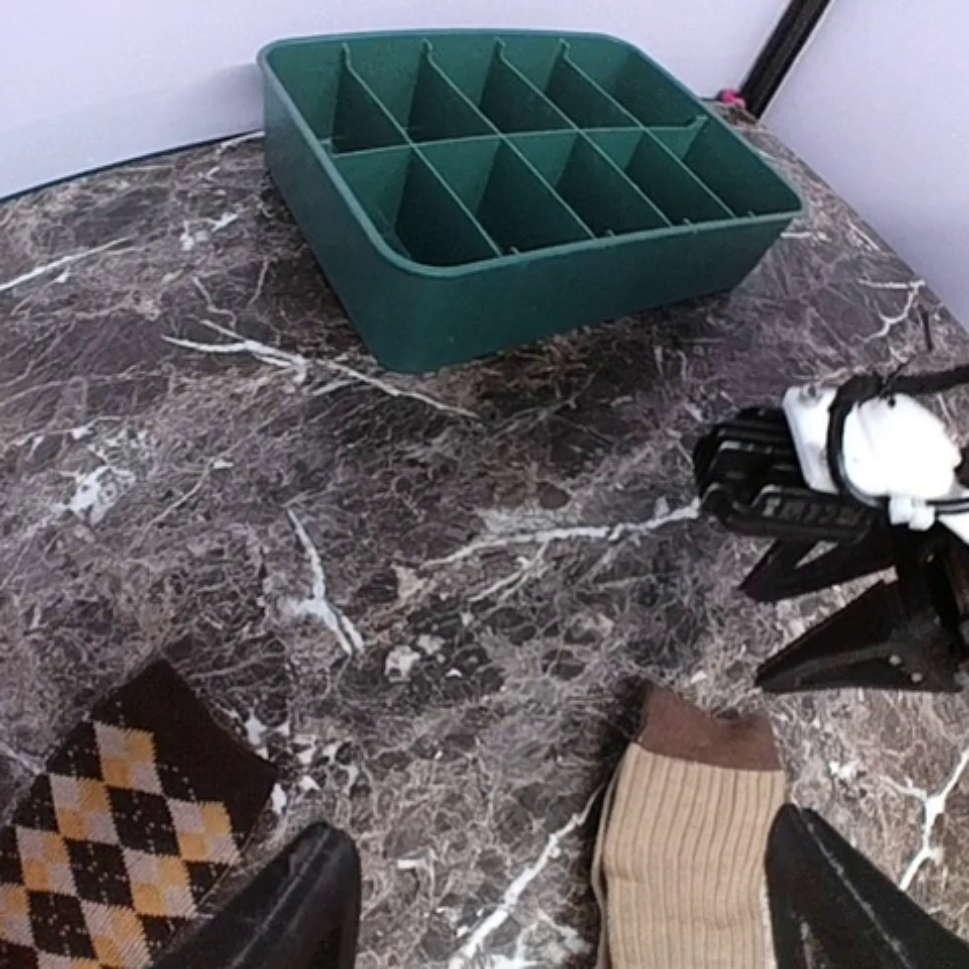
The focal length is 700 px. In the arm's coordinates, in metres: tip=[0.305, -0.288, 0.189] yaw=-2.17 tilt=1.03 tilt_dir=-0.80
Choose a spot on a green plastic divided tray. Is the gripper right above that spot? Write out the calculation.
Green plastic divided tray: pixel (495, 192)
Going straight down, the gripper lands at: (410, 873)
Gap right in the picture ≈ 0.010 m
Gap up in the picture ≈ 0.361 m
Picture right, in the arm's axes = (cos(yaw), sin(yaw)) = (cos(-2.17), sin(-2.17)) = (-0.564, -0.826)
Picture up, in the arm's axes = (-sin(yaw), cos(yaw)) = (0.826, -0.564)
Move = gap right · picture right + gap up · picture up = 0.010 · (-0.564, -0.826) + 0.361 · (0.826, -0.564) = (0.293, -0.212) m
Goal = tip + move = (0.305, -0.288) + (0.293, -0.212) = (0.598, -0.500) m
Length of the move = √(0.293² + (-0.212)²) = 0.362 m
Lined up (within 0.02 m)? 0.362 ≥ 0.02, so no
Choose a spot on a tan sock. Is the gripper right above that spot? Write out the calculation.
Tan sock: pixel (697, 792)
Going straight down, the gripper lands at: (410, 873)
Gap right in the picture ≈ 0.113 m
Gap up in the picture ≈ 0.032 m
Picture right, in the arm's axes = (cos(yaw), sin(yaw)) = (cos(-2.17), sin(-2.17)) = (-0.564, -0.826)
Picture up, in the arm's axes = (-sin(yaw), cos(yaw)) = (0.826, -0.564)
Move = gap right · picture right + gap up · picture up = 0.113 · (-0.564, -0.826) + 0.032 · (0.826, -0.564) = (-0.037, -0.111) m
Goal = tip + move = (0.305, -0.288) + (-0.037, -0.111) = (0.268, -0.399) m
Length of the move = √((-0.037)² + (-0.111)²) = 0.117 m
Lined up (within 0.02 m)? 0.117 ≥ 0.02, so no
